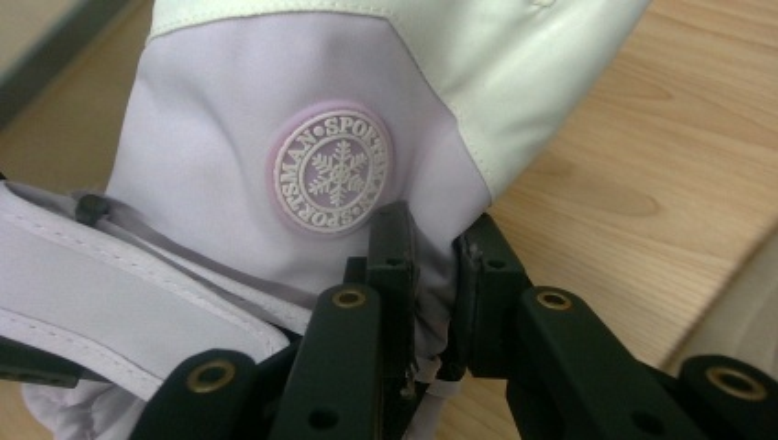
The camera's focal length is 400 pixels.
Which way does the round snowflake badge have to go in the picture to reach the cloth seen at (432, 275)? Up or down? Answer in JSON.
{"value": "down"}
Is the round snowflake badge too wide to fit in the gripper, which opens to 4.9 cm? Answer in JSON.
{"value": false}
